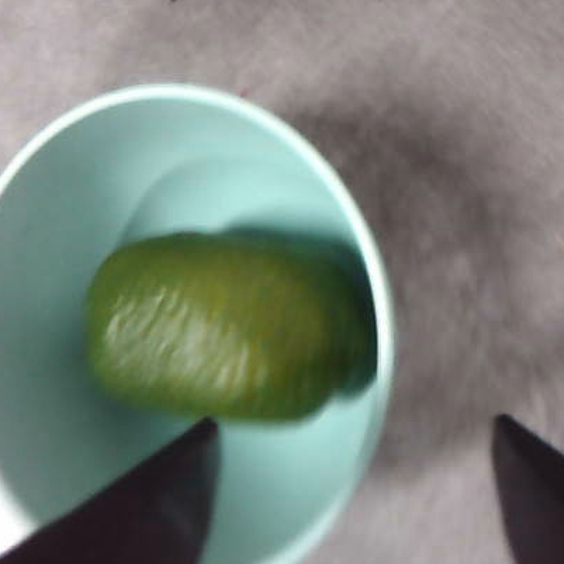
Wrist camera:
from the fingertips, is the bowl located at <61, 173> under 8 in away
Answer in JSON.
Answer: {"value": true}
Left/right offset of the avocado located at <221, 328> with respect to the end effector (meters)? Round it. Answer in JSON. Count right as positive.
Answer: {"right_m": -0.03}
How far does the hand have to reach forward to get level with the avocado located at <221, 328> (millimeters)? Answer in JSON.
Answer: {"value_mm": 34}
